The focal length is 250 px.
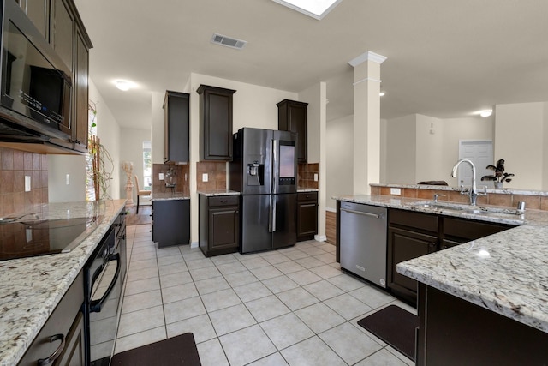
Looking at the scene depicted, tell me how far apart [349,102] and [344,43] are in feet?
9.06

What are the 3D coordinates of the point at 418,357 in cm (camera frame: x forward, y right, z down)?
(82, 48, 58)

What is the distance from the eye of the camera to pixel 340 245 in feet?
9.65

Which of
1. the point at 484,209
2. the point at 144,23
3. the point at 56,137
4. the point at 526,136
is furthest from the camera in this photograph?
the point at 526,136

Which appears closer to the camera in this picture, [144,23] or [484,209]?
[484,209]

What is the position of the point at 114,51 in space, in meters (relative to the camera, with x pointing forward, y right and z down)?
(3.14, -2.03, -1.66)

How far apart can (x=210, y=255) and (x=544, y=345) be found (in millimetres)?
3317

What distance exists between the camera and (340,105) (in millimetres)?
5824

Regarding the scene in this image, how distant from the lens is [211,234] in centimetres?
341

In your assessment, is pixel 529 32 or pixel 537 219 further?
pixel 529 32

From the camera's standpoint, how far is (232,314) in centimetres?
208

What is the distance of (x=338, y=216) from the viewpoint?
2.95 meters

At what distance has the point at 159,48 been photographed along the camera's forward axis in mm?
3059

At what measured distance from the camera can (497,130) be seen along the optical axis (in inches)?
209

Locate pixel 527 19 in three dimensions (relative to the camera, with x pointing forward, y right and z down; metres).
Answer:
(2.46, 2.52, -1.63)

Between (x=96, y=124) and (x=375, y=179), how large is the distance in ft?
15.2

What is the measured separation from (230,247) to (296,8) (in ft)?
9.67

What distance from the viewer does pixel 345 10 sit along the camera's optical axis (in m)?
2.32

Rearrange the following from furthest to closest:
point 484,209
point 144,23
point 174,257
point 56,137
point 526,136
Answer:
point 526,136
point 174,257
point 144,23
point 484,209
point 56,137

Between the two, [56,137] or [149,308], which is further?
[149,308]

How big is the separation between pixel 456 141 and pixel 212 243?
709cm

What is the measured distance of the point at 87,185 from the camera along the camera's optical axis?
3863 millimetres

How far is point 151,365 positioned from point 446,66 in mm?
4731
